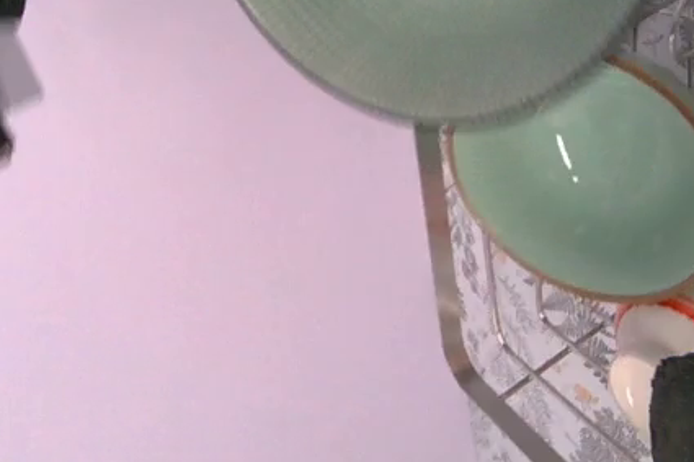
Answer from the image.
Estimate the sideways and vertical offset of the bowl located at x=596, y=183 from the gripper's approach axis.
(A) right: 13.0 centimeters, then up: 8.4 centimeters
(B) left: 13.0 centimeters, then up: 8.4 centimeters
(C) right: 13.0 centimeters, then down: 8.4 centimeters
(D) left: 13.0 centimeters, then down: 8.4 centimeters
C
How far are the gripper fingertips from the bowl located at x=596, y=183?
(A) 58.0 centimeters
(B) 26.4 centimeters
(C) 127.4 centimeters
B
